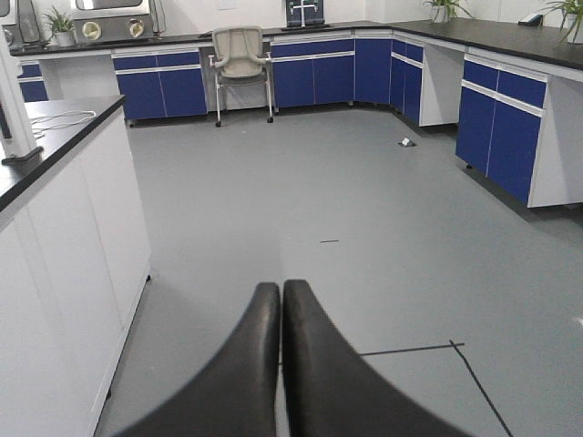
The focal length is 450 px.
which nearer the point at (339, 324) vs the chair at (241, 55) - the point at (339, 324)
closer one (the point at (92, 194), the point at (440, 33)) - the point at (92, 194)
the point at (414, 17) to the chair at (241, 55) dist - 1.68m
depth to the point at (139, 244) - 1.80m
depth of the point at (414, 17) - 4.28m
